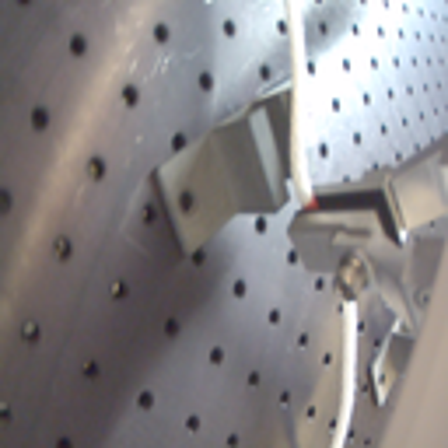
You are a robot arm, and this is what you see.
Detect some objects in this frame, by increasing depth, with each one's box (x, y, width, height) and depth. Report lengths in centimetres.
metal bracket: [158, 94, 129, 162]; 13.9 cm
metal bracket: [368, 318, 45, 88]; 23.1 cm

